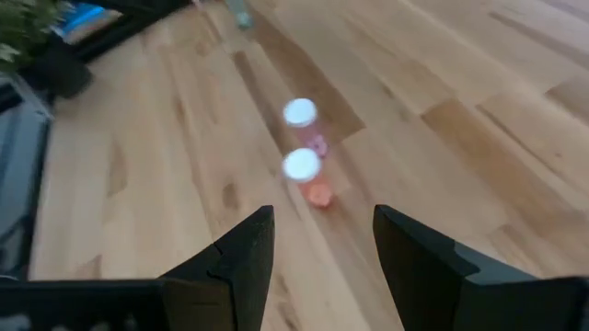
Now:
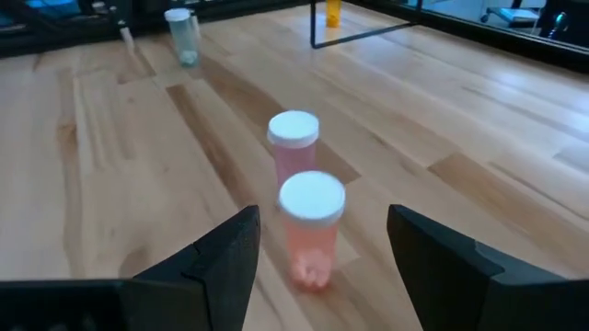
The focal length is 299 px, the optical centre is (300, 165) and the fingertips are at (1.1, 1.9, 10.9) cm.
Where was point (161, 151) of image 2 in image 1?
[234, 115]
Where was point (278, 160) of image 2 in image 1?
[293, 134]
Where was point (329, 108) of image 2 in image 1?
[353, 60]
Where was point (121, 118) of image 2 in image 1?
[206, 89]
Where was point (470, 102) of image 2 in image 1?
[488, 32]
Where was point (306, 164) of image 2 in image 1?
[311, 133]
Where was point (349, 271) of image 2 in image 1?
[342, 196]
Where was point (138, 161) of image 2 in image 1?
[221, 125]
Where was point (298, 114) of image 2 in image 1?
[303, 102]
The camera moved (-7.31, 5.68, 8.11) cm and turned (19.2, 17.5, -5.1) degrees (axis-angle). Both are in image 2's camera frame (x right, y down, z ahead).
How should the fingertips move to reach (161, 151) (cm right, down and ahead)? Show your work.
In image 1: (234, 115)
Lens distortion: small
Without the rotation = (234, 115) rotated by (-19.2, -17.5, 5.1) degrees = (128, 206)
Disparity in y = 206 - 151 = 55 px
Pixels from centre = 206 - 165 = 41 px
Depth = (focal length * move down - pixels from centre * move ahead) / disparity = (299 * 5.68 - 41 * 8.11) / 55 = (1698.32 - 332.51) / 55 = 1365.81 / 55 = 24.8 cm
Right of the camera = (x - centre x) * depth / focal length = (161 - 300) * 24.8 / 299 = -11.5 cm
Down from the camera = (y - centre y) * depth / focal length = (151 - 165) * 24.8 / 299 = -1.2 cm
Offset = (right, down, depth) - fingertips = (-11.5, -1.2, 24.8) - (1.1, 1.9, 10.9) = (-12.6, -3.1, 13.9) cm
Would closing now pinch that exact spot? no
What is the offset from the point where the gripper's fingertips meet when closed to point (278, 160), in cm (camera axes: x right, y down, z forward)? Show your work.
In image 1: (293, 134)
Lens distortion: small
Without the rotation = (293, 134) rotated by (-19.2, -17.5, 5.1) degrees = (194, 232)
Disparity in x = 194 - 278 = -84 px
Pixels from centre = 194 - 300 = -106 px
Depth = (focal length * move right - pixels from centre * move ahead) / disparity = (299 * (-7.31) - (-106) * 8.11) / (-84) = (-2185.69 - (-859.66)) / (-84) = -1326.03 / (-84) = 15.8 cm
Right of the camera = (x - centre x) * depth / focal length = (278 - 300) * 15.8 / 299 = -1.2 cm
Down from the camera = (y - centre y) * depth / focal length = (160 - 165) * 15.8 / 299 = -0.3 cm
Offset = (right, down, depth) - fingertips = (-1.2, -0.3, 15.8) - (1.1, 1.9, 10.9) = (-2.3, -2.2, 4.9) cm
Would closing now pinch that exact spot? no
